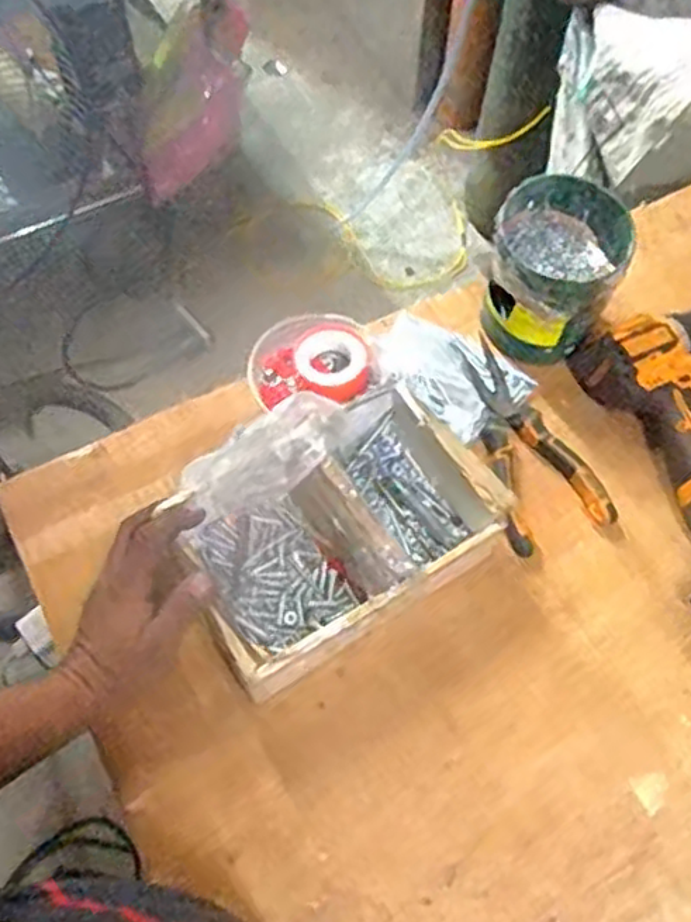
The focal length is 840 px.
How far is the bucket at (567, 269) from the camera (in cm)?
74.2
